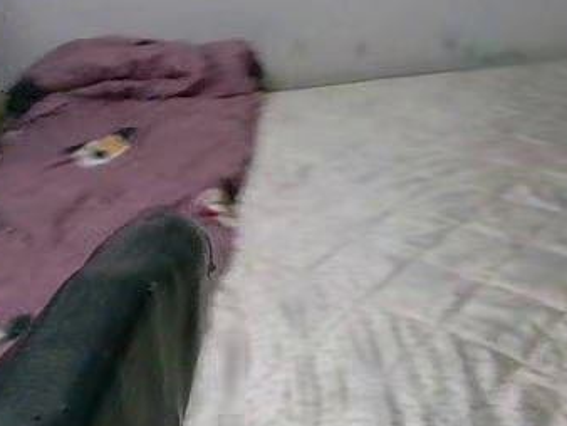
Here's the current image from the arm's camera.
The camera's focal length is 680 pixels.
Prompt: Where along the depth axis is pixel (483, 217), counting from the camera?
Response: roughly 891 mm

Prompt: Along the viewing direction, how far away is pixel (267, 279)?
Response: roughly 848 mm

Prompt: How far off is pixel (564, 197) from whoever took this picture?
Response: roughly 908 mm

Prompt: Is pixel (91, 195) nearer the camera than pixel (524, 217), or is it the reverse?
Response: pixel (524, 217)

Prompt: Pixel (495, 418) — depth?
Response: roughly 600 mm

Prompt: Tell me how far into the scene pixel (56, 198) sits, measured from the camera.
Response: roughly 1059 mm

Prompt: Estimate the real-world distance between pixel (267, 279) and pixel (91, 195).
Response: roughly 357 mm

